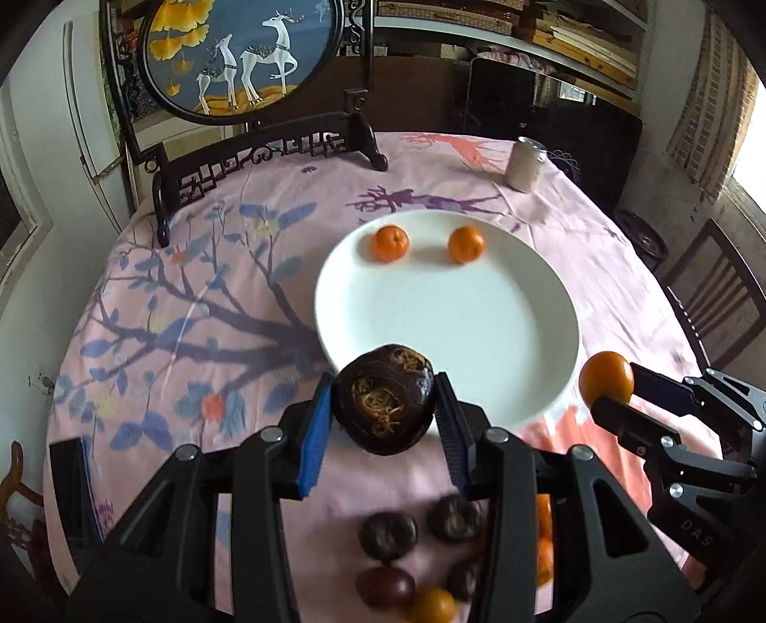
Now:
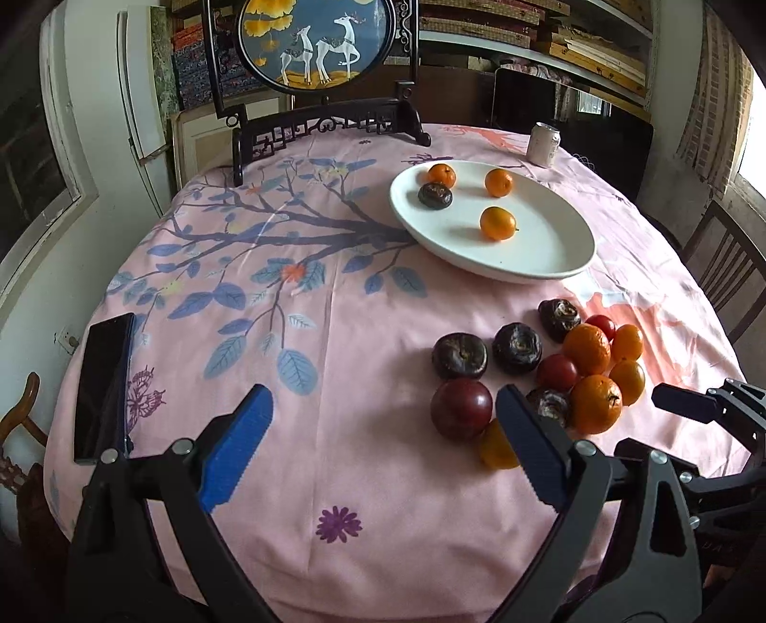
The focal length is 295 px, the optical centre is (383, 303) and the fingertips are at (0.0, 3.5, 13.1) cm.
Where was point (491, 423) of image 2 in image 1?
[421, 593]
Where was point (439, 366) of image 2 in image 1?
[365, 546]
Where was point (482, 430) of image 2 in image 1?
[410, 603]
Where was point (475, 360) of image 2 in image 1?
[402, 542]
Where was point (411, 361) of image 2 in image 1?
[338, 529]
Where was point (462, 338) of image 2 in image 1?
[389, 521]
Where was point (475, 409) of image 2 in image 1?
[395, 596]
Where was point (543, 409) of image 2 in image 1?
[469, 582]
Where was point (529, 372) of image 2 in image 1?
[464, 542]
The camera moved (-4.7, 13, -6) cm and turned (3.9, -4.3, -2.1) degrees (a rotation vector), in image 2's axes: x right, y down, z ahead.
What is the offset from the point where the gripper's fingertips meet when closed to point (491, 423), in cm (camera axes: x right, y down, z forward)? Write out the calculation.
In image 1: (421, 593)
Lens distortion: too large to triangulate
Estimated depth ≈ 15.8 cm
Right of the camera ≈ 6.5 cm
Down from the camera ≈ 7.2 cm
From the fingertips = (right, down, depth) - fingertips = (6.5, 7.2, 15.8) - (0.0, 3.5, 13.1) = (6.5, 3.7, 2.7) cm
Between the fingers? no
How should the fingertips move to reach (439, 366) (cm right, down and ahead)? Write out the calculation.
In image 1: (365, 546)
Lens distortion: too large to triangulate
Estimated depth ≈ 19.5 cm
Right of the camera ≈ 3.8 cm
Down from the camera ≈ 4.3 cm
From the fingertips = (right, down, depth) - fingertips = (3.8, 4.3, 19.5) - (0.0, 3.5, 13.1) = (3.8, 0.8, 6.4) cm
Between the fingers? no
